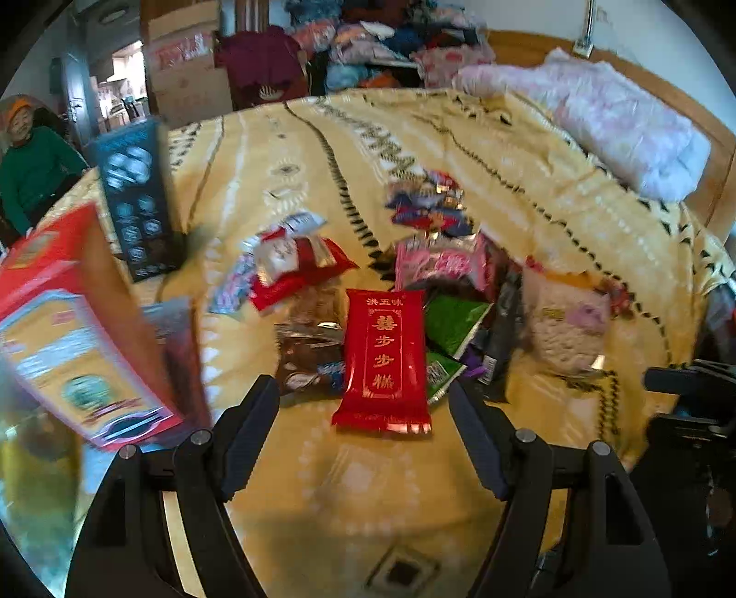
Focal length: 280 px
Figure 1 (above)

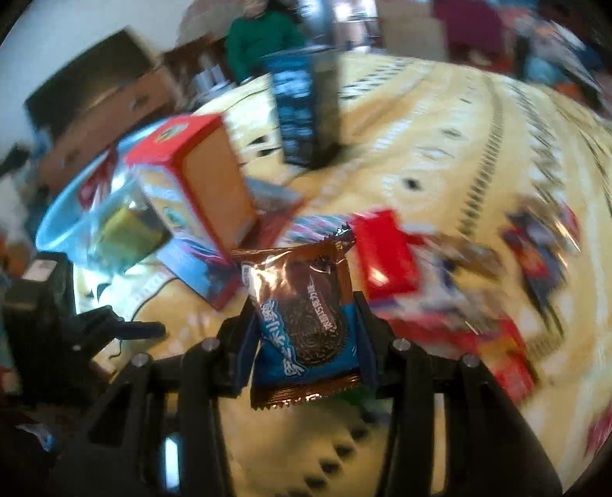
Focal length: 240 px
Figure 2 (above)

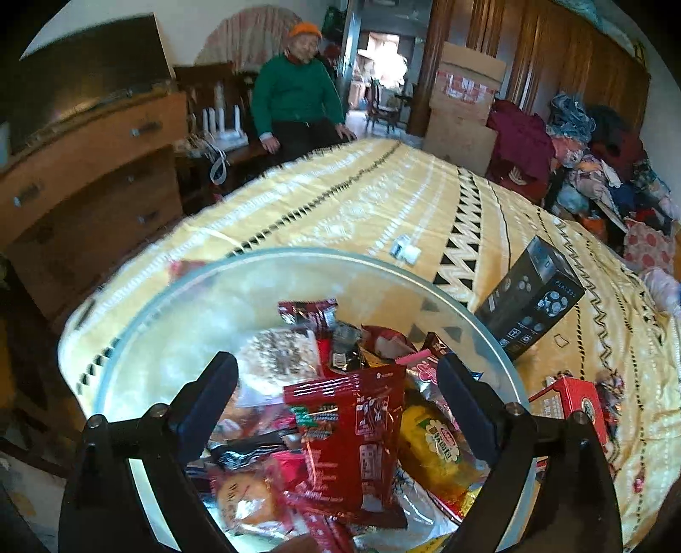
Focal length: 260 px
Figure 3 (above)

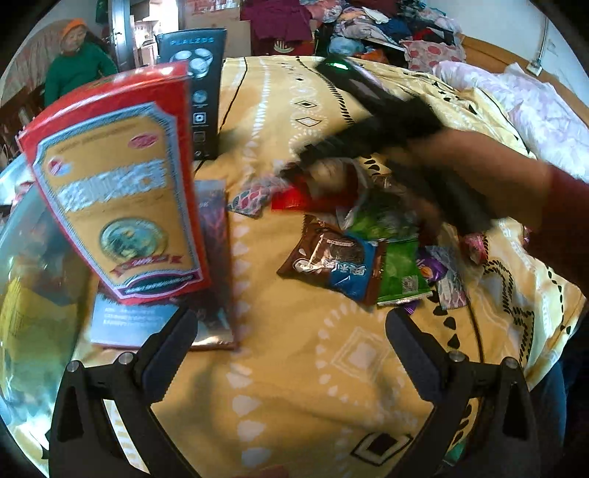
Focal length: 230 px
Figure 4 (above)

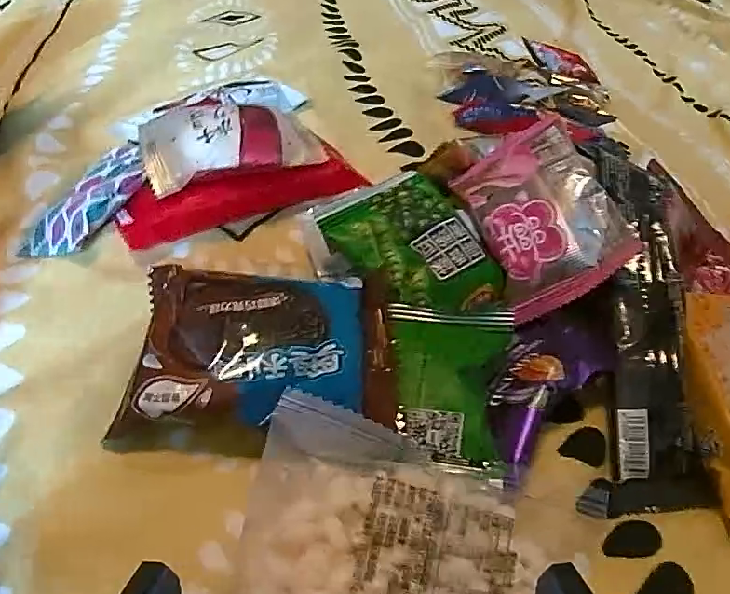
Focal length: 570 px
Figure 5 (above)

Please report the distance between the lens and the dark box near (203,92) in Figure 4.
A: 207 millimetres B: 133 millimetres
A
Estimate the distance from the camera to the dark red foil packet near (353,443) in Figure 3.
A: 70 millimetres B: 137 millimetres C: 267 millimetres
B
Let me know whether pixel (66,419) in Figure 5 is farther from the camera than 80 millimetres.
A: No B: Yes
B
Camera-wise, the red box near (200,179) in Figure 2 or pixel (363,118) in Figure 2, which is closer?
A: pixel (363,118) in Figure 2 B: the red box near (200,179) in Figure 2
B
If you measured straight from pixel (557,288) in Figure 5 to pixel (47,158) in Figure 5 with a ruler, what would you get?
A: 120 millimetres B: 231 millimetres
B
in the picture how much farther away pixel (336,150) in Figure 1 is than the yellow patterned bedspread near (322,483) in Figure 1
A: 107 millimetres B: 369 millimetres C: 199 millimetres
B
